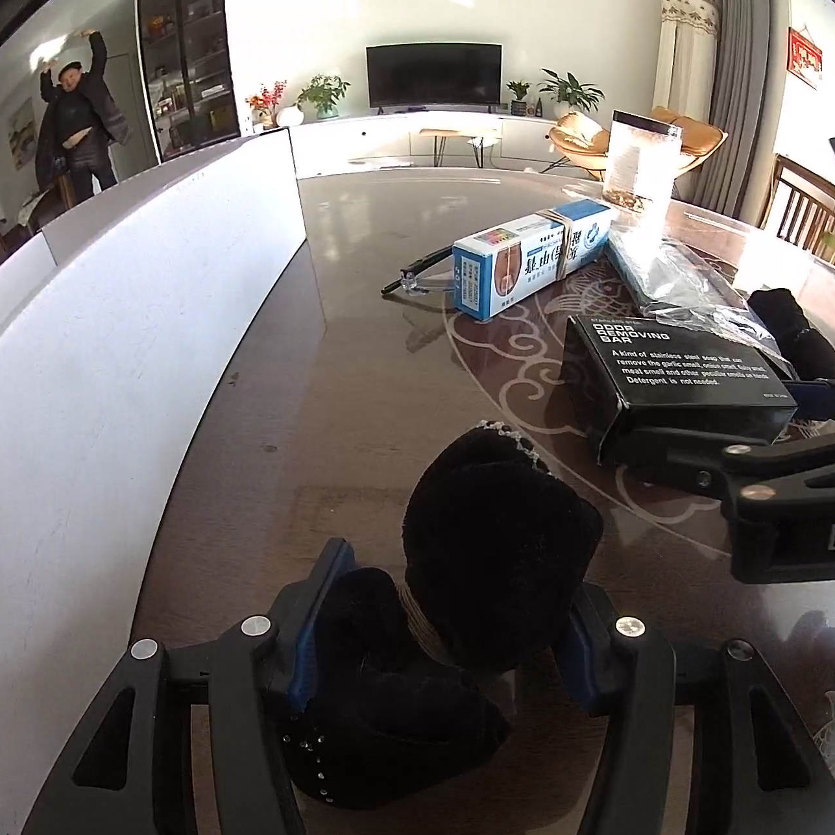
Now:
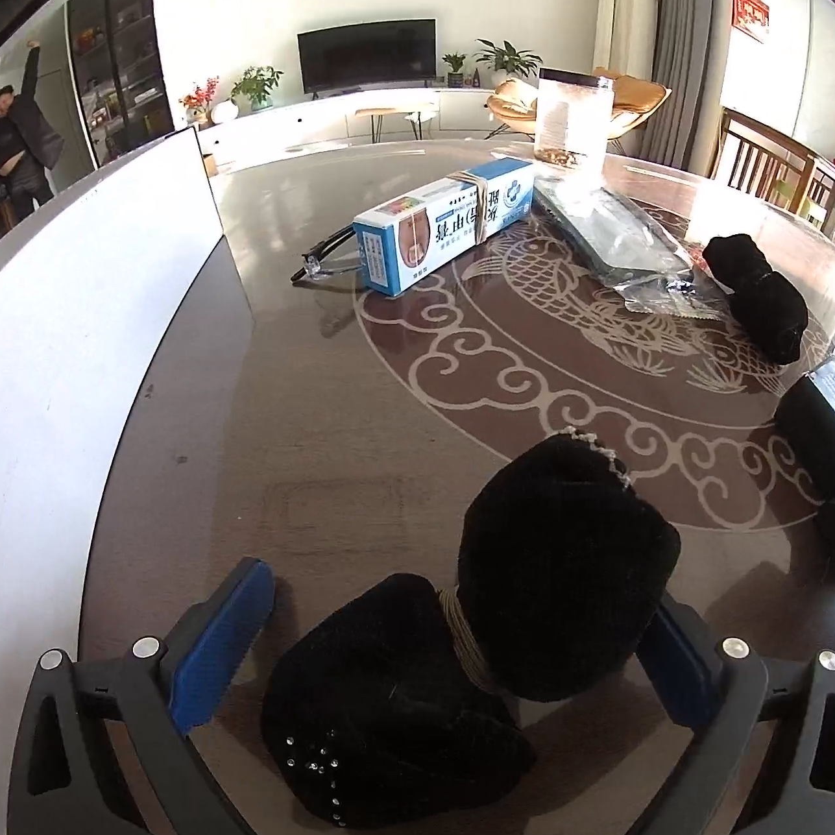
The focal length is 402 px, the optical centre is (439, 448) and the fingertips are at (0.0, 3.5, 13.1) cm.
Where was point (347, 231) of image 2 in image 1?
[443, 253]
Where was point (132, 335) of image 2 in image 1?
[223, 321]
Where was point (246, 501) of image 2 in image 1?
[336, 495]
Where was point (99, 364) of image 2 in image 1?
[191, 343]
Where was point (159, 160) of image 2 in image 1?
[258, 154]
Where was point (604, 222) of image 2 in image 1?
[665, 269]
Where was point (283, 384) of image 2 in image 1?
[376, 389]
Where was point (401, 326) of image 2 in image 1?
[491, 350]
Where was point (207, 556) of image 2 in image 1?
[292, 544]
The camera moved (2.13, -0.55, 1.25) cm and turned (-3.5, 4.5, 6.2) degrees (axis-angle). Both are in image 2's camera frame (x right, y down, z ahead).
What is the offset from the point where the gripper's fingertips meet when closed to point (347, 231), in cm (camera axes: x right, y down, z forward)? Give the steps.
Match in image 1: (443, 253)
Lens distortion: too large to triangulate
Estimated depth ≈ 18.3 cm
Right of the camera ≈ -4.8 cm
Down from the camera ≈ -11.3 cm
Offset = (right, down, depth) - fingertips = (-4.8, -11.3, 18.3) - (0.0, 3.5, 13.1) = (-4.8, -14.8, 5.2) cm
Between the fingers? no
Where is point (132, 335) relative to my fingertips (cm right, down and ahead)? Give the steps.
Match in image 1: (223, 321)
Lens distortion: too large to triangulate
Estimated depth ≈ 15.3 cm
Right of the camera ≈ -15.5 cm
Down from the camera ≈ -5.7 cm
Offset = (right, down, depth) - fingertips = (-15.5, -5.7, 15.3) - (0.0, 3.5, 13.1) = (-15.5, -9.2, 2.2) cm
Between the fingers? no
